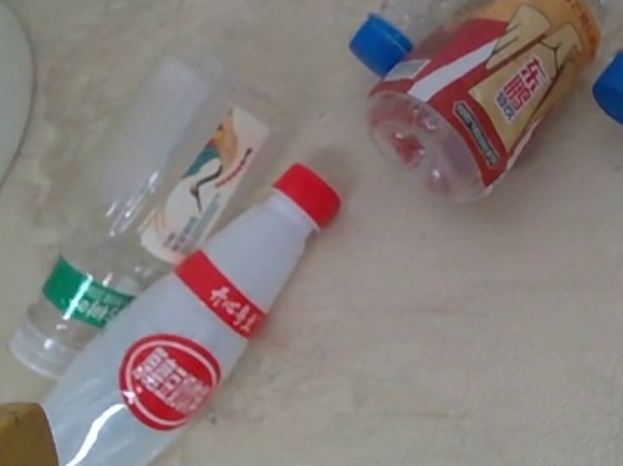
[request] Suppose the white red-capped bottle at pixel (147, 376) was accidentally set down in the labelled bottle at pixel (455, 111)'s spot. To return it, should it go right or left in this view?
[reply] left
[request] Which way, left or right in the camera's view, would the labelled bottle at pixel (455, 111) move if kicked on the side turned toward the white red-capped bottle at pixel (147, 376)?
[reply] right
